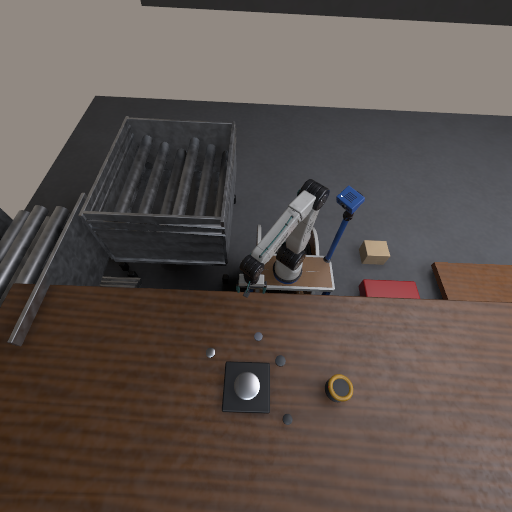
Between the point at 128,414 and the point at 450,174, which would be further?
the point at 450,174

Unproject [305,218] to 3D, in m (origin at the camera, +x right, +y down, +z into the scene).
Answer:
(0.231, -0.175, 1.310)

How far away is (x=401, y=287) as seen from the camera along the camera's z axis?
8.192 ft

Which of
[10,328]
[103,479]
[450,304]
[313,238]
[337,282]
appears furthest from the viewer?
[337,282]

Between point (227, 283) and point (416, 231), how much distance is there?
83.04 inches

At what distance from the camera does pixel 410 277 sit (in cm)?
271.7

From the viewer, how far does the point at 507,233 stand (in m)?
3.057

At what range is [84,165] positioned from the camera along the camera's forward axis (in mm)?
3399

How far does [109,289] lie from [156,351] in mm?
472

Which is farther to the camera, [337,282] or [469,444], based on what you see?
[337,282]

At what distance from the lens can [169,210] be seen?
86.30 inches

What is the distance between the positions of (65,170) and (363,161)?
3.674m

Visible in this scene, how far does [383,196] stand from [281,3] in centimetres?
563.5

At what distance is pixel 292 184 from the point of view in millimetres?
3349

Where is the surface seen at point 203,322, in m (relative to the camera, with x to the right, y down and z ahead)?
(-0.282, 0.357, 1.505)

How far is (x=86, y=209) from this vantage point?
1.825 meters

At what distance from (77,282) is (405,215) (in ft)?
10.486

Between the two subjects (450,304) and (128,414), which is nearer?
(128,414)

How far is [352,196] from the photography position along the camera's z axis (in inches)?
50.17

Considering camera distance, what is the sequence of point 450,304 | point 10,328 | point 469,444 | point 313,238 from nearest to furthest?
point 469,444
point 10,328
point 450,304
point 313,238

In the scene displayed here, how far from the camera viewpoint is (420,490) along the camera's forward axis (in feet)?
3.795

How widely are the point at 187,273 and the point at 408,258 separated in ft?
7.225

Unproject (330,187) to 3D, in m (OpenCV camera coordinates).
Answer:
(0.888, -0.817, 3.344)
